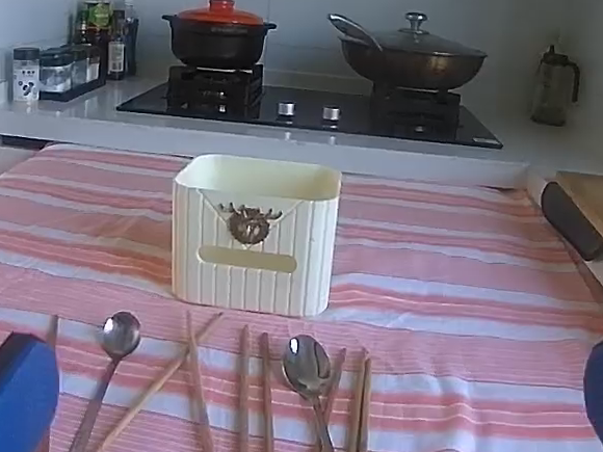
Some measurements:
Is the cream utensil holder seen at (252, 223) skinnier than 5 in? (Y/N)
N

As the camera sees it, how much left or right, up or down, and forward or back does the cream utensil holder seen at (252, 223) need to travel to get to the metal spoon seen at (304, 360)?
Right 2.0 in / down 4.2 in / back 3.2 in

